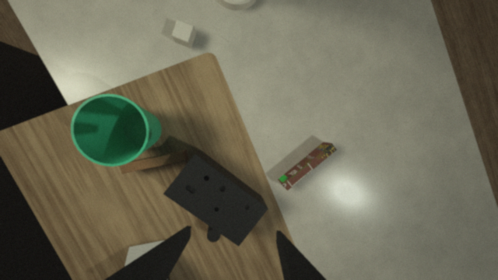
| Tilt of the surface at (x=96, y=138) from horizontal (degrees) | 82 |
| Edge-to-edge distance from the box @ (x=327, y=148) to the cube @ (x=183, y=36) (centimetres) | 27.7 |
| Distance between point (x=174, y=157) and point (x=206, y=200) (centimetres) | 8.7 |
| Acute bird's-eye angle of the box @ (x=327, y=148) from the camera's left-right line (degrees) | 38 |
